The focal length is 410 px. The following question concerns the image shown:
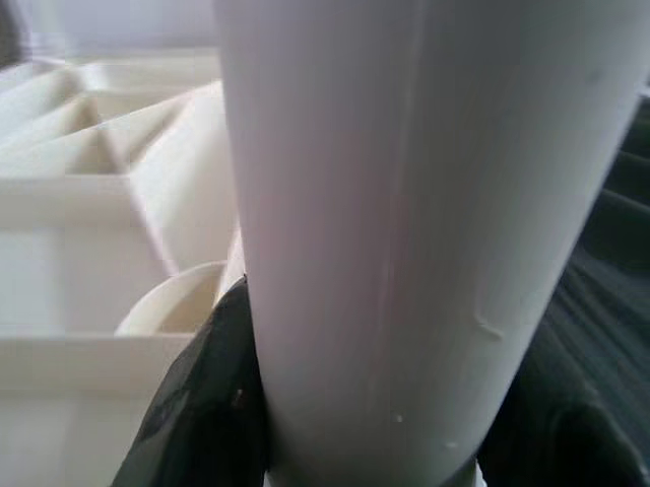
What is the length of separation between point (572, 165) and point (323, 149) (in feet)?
0.096

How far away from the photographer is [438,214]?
1.91 inches

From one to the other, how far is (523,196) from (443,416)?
0.098ft

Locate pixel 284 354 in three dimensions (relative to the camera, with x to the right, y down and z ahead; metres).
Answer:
(-0.006, 0.016, 0.054)

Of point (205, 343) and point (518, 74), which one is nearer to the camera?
point (518, 74)

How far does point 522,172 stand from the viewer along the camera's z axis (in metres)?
0.047

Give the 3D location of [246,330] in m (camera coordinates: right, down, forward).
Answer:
(-0.013, 0.015, 0.065)

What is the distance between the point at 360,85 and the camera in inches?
1.70

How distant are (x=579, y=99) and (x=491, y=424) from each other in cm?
4.5

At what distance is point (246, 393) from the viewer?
0.057m

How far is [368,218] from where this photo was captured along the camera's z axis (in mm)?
49

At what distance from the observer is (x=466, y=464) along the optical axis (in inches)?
2.40

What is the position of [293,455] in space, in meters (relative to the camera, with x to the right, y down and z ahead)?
(-0.005, 0.033, 0.062)

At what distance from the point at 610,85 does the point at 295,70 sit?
3.4cm

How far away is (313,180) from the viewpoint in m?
0.049

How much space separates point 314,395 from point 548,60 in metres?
0.048

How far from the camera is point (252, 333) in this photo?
0.064 metres

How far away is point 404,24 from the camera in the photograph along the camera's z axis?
38 millimetres

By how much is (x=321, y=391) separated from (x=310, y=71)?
3.9 cm
